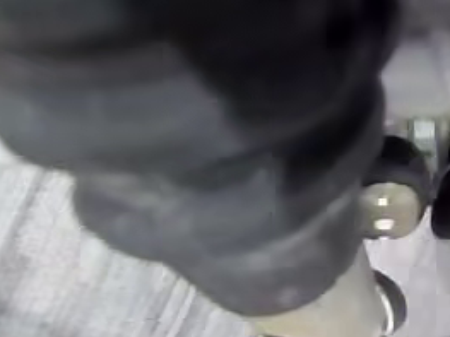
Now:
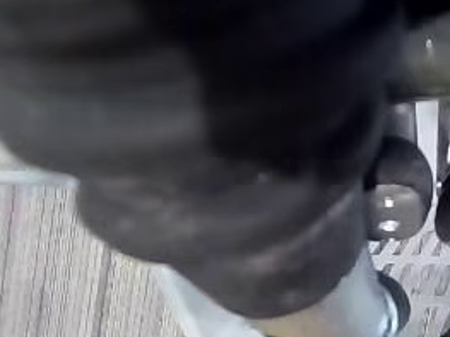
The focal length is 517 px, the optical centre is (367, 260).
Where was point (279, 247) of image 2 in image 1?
on the gripper
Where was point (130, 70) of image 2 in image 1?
on the gripper
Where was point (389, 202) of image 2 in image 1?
on the gripper
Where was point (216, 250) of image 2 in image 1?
on the gripper
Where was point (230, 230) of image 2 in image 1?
on the gripper
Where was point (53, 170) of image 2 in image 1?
on the gripper
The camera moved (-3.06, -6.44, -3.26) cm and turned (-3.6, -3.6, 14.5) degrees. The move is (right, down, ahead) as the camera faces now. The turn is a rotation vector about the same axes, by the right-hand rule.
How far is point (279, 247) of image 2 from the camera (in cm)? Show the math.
Match in image 1: it moves with the camera, so can't triangulate
Estimated depth ≈ 7.0 cm
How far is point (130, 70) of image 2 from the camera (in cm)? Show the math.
Match in image 1: it moves with the camera, so can't triangulate
Estimated depth ≈ 5.0 cm
